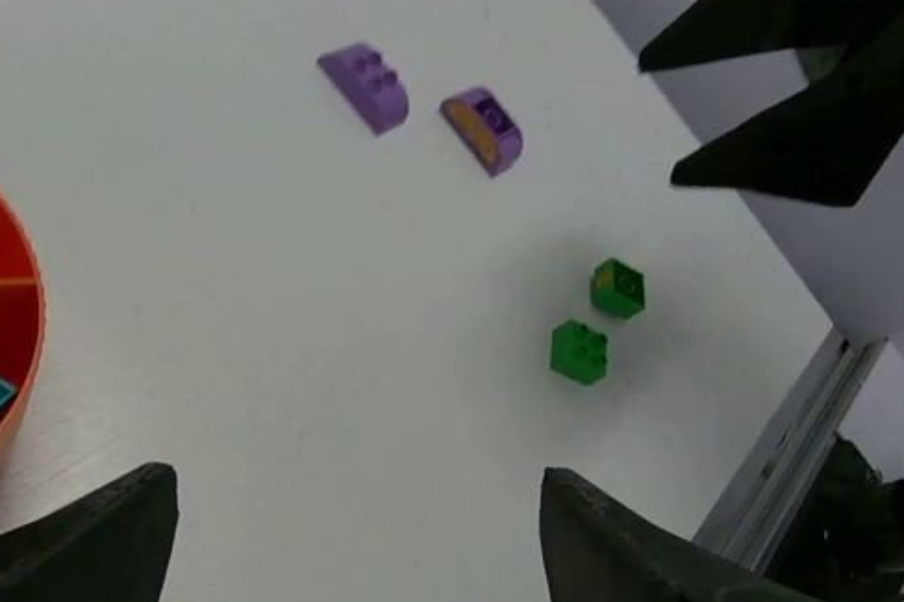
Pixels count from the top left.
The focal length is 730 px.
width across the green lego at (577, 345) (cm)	3.6
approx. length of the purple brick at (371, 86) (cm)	6.0
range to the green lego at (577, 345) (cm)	47.4
